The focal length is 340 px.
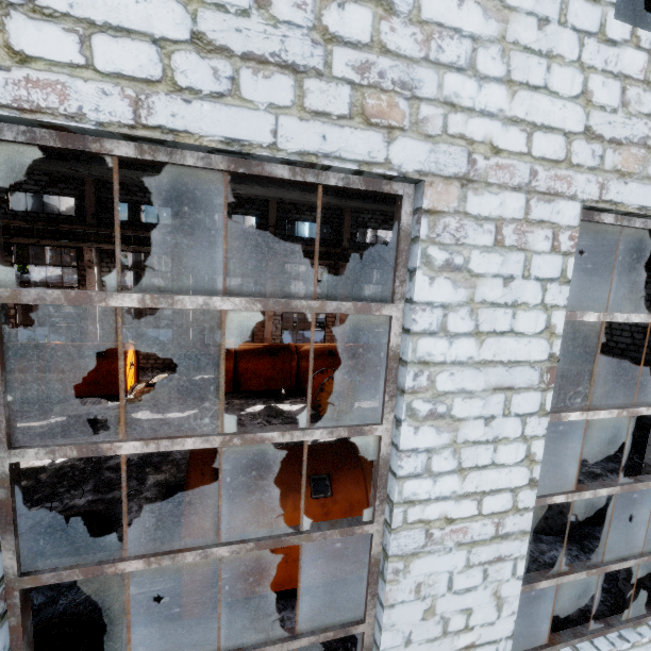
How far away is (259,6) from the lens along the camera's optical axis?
7.04 ft

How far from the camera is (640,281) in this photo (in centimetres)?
1351

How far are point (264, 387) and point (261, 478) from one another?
10.6 m

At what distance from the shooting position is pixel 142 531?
746 cm

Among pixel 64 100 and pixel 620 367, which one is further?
pixel 620 367

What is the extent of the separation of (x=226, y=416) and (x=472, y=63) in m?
13.3

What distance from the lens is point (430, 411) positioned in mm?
2938

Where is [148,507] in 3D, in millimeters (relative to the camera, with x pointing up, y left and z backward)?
(-4403, 4266, -8212)

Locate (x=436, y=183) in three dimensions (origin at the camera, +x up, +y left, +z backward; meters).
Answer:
(1.10, -0.86, -2.64)

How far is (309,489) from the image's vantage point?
6.25 meters

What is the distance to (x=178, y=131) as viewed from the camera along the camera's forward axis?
2130 mm

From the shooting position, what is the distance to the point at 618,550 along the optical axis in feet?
25.2

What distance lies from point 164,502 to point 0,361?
500 cm

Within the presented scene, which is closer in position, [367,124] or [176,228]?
[367,124]

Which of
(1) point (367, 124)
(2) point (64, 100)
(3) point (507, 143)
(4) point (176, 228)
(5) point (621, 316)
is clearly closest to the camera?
(2) point (64, 100)

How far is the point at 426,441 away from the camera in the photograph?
2.98 meters

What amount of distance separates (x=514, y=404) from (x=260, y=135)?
123 inches

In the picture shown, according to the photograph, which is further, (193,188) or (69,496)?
(69,496)

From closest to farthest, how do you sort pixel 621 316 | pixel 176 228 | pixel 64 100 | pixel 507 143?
pixel 64 100
pixel 507 143
pixel 621 316
pixel 176 228

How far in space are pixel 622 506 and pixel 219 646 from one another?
1070cm

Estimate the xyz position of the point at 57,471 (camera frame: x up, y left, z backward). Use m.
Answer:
(-4.08, 7.45, -9.52)

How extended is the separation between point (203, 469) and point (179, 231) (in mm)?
16025

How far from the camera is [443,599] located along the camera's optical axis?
3310 millimetres
